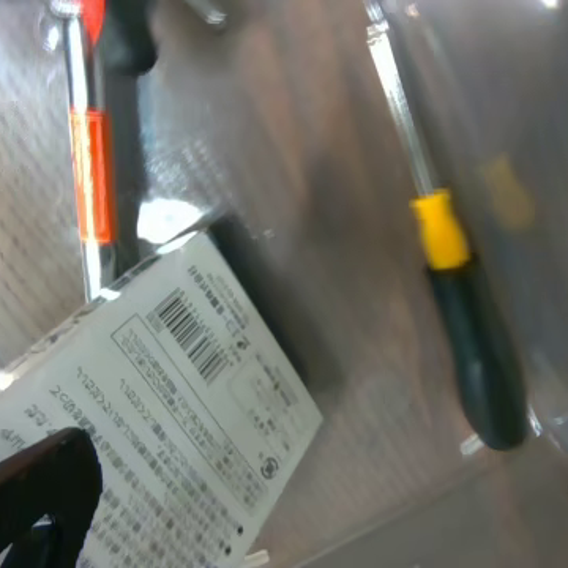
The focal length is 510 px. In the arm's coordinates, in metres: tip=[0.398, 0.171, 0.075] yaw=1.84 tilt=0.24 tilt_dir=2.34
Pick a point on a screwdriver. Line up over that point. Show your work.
Screwdriver: at (485, 360)
Where the gripper would land: (275, 307)
Offset right in the picture ~ 0.076 m
Offset up in the picture ~ -0.024 m
Picture right, in the arm's axes = (cos(yaw), sin(yaw)) = (cos(1.84), sin(1.84)) = (-0.266, 0.964)
Picture up, in the arm's axes = (-sin(yaw), cos(yaw)) = (-0.964, -0.266)
Move = offset right * picture right + offset up * picture up = 0.076 * (-0.266, 0.964) + (-0.024) * (-0.964, -0.266) = (0.003, 0.080) m
Goal = tip + move = (0.398, 0.171) + (0.003, 0.080) = (0.401, 0.251) m
Length of the move = sqrt(0.003**2 + 0.080**2) = 0.080 m
Lined up before moving (within 0.02 m)? 0.080 >= 0.02, so no
